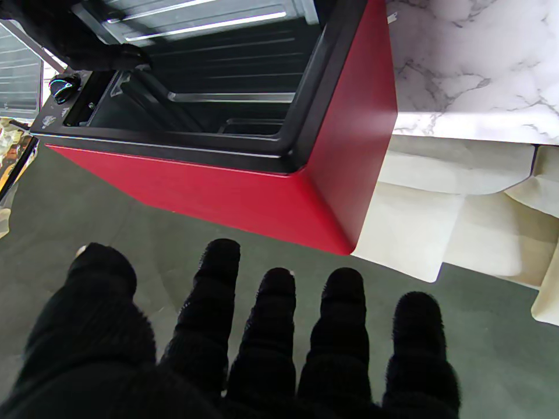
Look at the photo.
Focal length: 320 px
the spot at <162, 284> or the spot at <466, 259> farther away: the spot at <162, 284>
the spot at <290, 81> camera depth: 0.320m
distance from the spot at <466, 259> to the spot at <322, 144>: 0.404m
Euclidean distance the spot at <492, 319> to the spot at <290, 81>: 0.432m
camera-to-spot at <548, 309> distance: 0.442m
